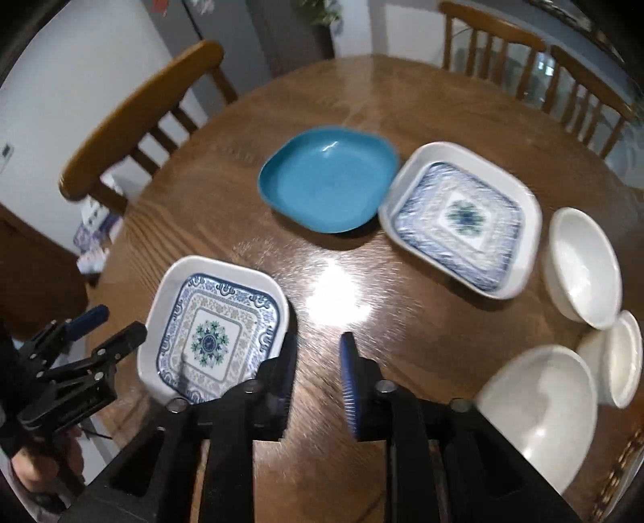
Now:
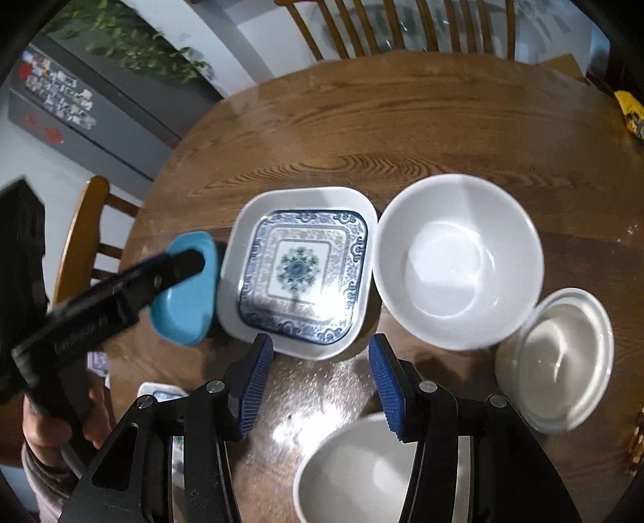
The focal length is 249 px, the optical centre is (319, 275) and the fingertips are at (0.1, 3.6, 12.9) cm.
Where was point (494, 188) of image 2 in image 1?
[603, 238]
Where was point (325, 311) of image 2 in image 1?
[483, 262]
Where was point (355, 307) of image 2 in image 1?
[509, 270]
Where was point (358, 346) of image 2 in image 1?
[508, 303]
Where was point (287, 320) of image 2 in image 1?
[448, 255]
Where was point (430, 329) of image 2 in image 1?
[566, 302]
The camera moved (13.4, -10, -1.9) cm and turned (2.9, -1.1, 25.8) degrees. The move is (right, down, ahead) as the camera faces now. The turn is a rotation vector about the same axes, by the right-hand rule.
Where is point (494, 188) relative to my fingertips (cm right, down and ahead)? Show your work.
In image 1: (603, 238)
Lens distortion: too large to triangulate
Depth by eye ≈ 14.0 cm
Right of the camera ≈ 12.7 cm
Down from the camera ≈ -6.3 cm
From the fingertips = (right, down, depth) - fingertips = (12.7, -6.3, 14.0) - (0.1, 3.6, 12.9) = (12.6, -9.9, 1.1) cm
Is that point where the fingertips would close? no
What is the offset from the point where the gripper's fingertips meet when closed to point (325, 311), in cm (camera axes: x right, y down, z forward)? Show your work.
In image 1: (483, 262)
Lens distortion: too large to triangulate
Depth by eye ≈ 21.2 cm
Right of the camera = (x - centre x) × depth / focal length = (325 - 319) × 21.2 / 249 = 0.5 cm
Down from the camera = (y - centre y) × depth / focal length = (311 - 275) × 21.2 / 249 = 3.1 cm
From the fingertips = (right, down, depth) - fingertips = (0.5, 3.1, 21.2) - (0.1, 3.6, 12.9) = (0.4, -0.5, 8.3) cm
Is that point where the fingertips would close? no
